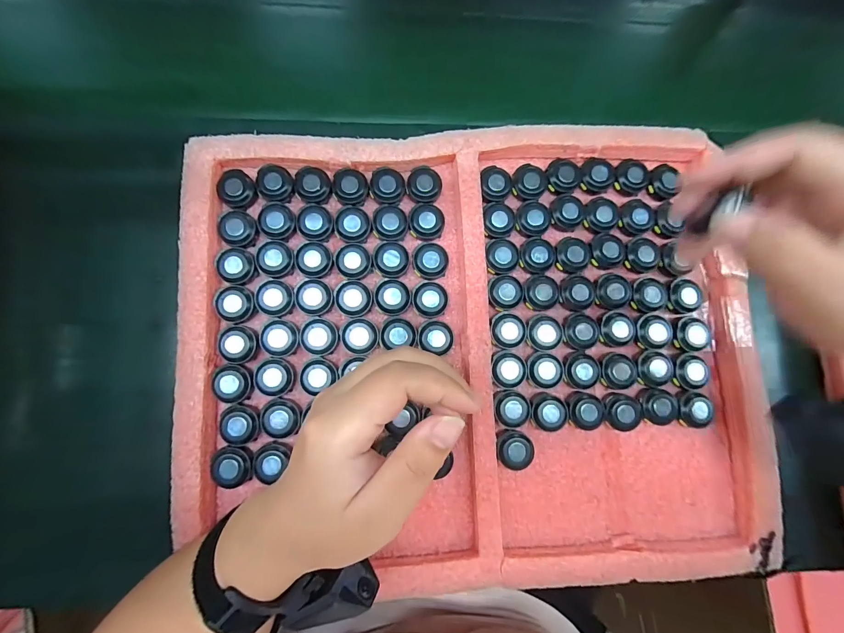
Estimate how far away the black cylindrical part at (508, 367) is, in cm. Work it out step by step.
Edges: (508, 352), (508, 387)
True size ≈ 2.9 cm
Size in pixels = 387 − 352 = 35 px
Focal length ≈ 350 px
Depth = focal length × true size / size in pixels = 350 × 2.9 / 35 = 29.0 cm
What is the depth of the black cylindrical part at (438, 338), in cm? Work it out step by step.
Edges: (418, 338), (453, 338)
True size ≈ 2.9 cm
Size in pixels = 453 − 418 = 35 px
Depth = focal length × true size / size in pixels = 350 × 2.9 / 35 = 29.0 cm
